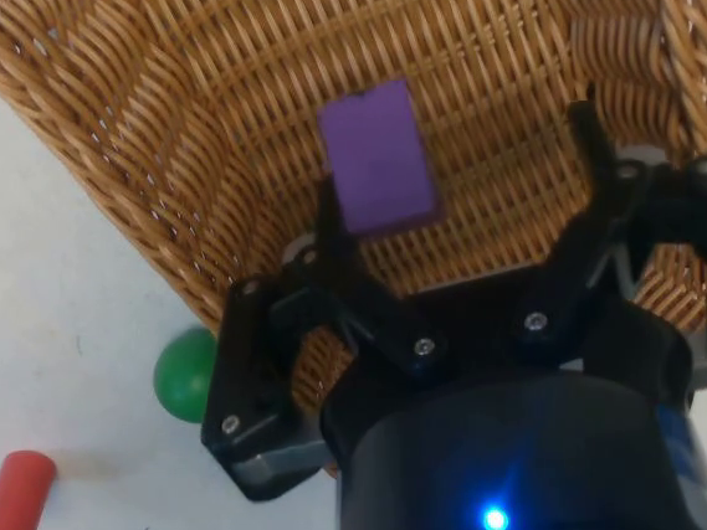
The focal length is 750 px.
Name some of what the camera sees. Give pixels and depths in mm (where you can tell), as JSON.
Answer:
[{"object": "basket", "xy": [172, 85], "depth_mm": 265}, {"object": "purple block", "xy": [374, 157]}]

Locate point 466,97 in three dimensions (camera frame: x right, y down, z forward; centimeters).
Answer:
(4.2, -6.2, 28.3)

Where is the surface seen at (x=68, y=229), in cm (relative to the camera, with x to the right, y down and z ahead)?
(-12.4, -1.6, 33.1)

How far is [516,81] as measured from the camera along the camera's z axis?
28.0cm

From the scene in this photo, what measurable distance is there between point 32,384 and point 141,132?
0.204 meters

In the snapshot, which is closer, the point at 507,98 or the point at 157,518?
the point at 507,98

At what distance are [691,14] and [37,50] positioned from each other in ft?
0.620

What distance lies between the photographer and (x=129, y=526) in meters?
0.484

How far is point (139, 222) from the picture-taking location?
24.7 centimetres

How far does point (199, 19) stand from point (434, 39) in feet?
0.269

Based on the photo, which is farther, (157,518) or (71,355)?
(157,518)

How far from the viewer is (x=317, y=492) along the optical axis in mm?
465

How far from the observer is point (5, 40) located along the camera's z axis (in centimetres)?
21.3

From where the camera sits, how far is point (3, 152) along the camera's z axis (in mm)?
306

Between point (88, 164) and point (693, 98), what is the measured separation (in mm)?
187

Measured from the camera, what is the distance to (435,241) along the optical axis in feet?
1.052

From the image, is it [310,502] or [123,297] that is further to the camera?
[310,502]

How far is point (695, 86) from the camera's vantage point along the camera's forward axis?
23.5cm
